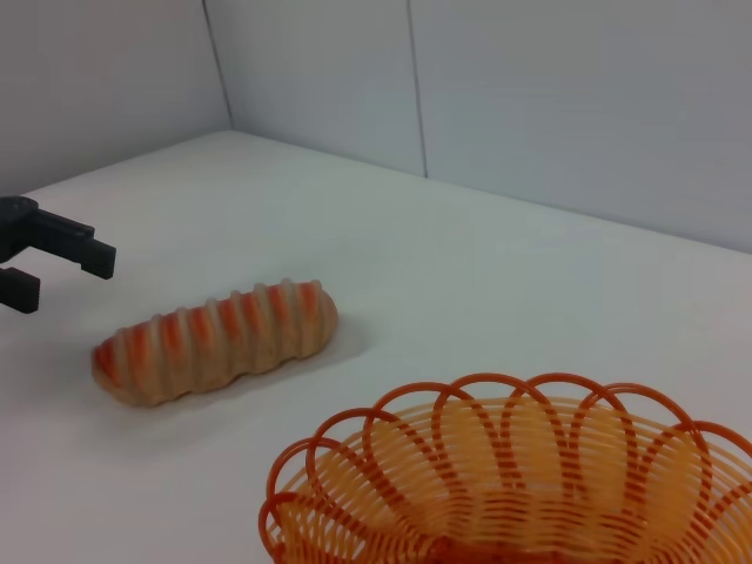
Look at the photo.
> Suppose a toy car drives from the loaf straight to the photo's left side. Does it have to cross the middle of the photo?
no
> Sliding the loaf straight sideways out of the frame, which way is the shorter trip, left or right?
left
